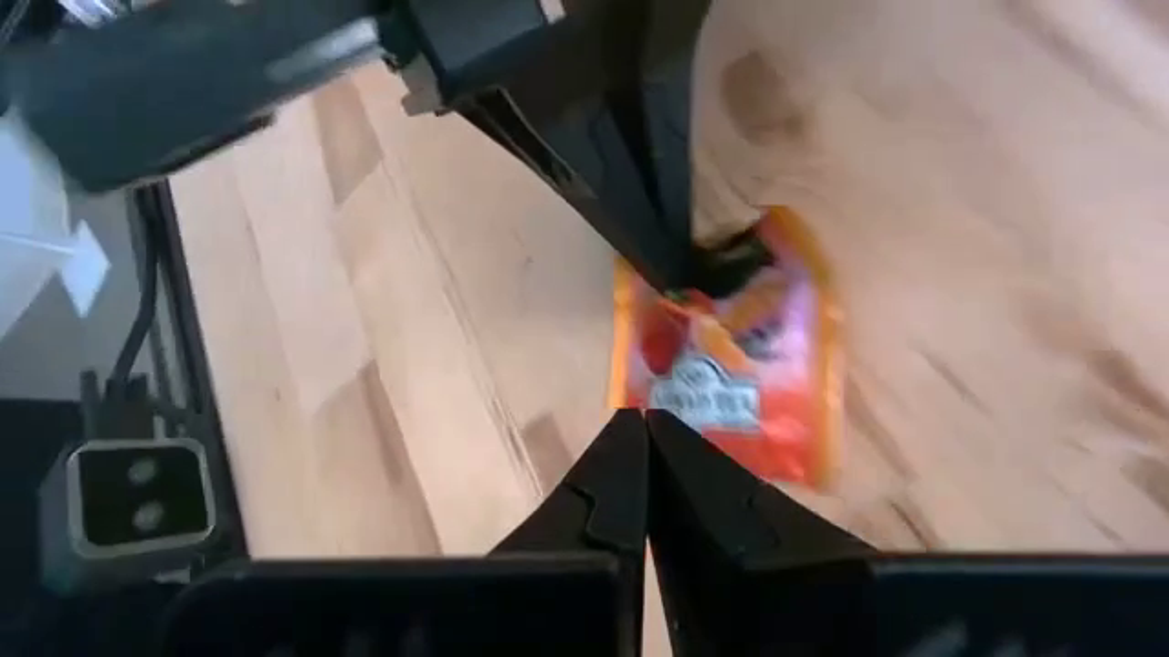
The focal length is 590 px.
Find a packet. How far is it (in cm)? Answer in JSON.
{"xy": [727, 362], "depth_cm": 15.1}
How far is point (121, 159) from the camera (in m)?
0.090
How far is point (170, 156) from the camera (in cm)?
9.2
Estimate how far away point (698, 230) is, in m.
0.162
